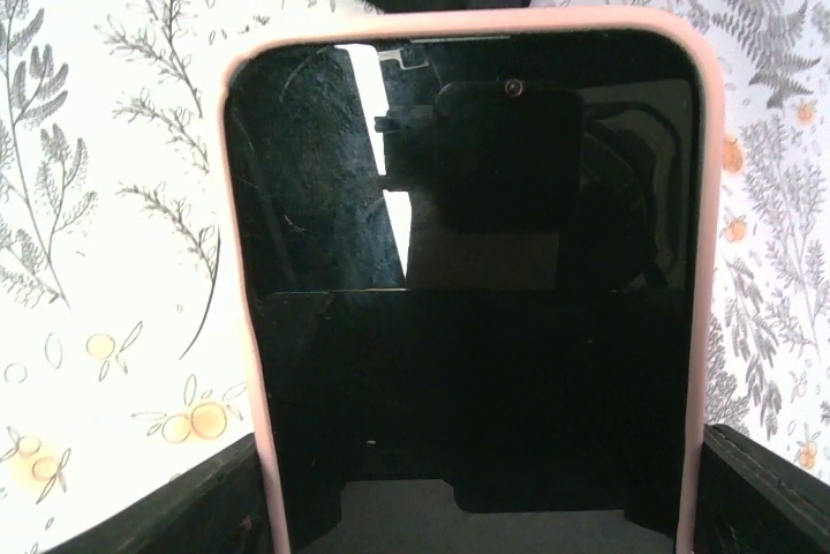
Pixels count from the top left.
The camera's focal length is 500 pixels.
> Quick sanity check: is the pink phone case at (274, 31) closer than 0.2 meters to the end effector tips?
yes
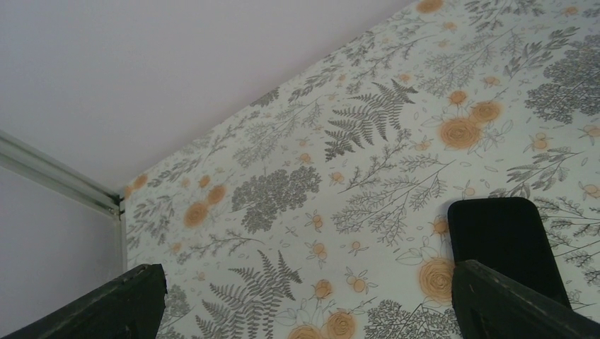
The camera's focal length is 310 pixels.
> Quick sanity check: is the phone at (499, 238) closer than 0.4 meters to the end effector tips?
yes
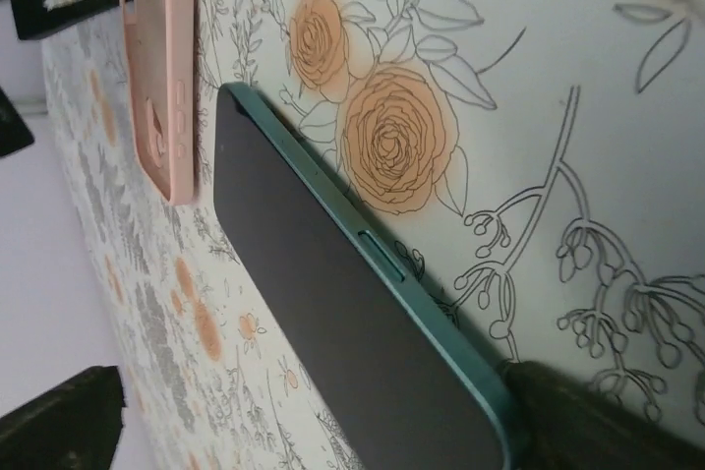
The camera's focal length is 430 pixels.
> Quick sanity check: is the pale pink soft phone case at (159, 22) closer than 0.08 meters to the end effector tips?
no
